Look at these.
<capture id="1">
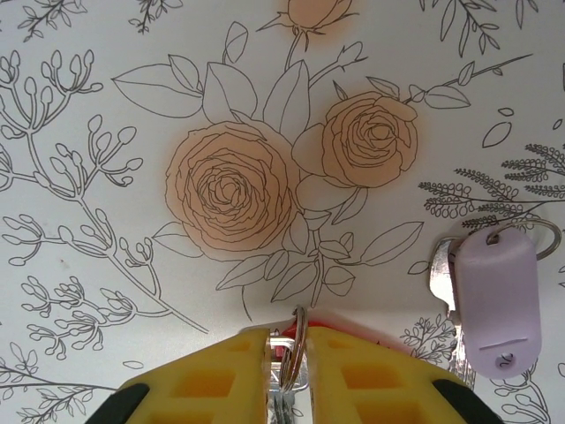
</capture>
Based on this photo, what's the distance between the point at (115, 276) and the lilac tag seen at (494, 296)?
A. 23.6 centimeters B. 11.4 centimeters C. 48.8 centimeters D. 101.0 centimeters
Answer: B.
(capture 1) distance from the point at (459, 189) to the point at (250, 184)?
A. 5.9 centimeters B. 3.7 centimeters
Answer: A.
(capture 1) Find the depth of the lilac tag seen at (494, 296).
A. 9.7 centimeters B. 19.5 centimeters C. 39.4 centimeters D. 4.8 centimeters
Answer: A.
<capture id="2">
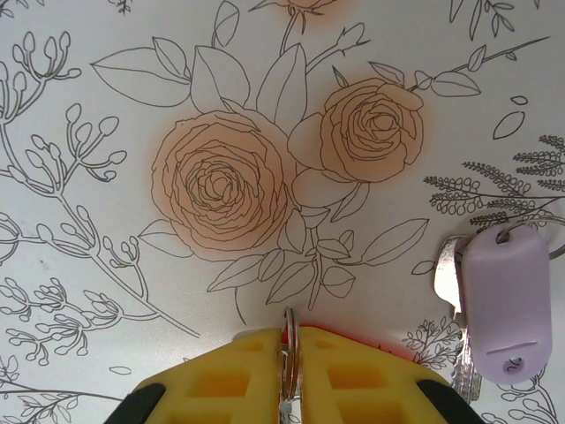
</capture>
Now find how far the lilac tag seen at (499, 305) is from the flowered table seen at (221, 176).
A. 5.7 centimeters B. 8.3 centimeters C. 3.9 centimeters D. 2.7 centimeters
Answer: B.
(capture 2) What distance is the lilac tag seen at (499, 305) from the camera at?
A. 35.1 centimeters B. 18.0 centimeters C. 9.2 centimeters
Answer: C.
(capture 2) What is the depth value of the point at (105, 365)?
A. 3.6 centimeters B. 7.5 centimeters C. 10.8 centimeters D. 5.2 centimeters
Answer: C.
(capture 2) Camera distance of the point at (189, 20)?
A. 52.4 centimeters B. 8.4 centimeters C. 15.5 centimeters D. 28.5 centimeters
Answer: B.
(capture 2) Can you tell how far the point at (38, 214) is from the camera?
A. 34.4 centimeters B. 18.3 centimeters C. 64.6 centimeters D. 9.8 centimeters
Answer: D.
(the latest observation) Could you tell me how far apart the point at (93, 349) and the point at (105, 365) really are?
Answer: 0.6 centimeters
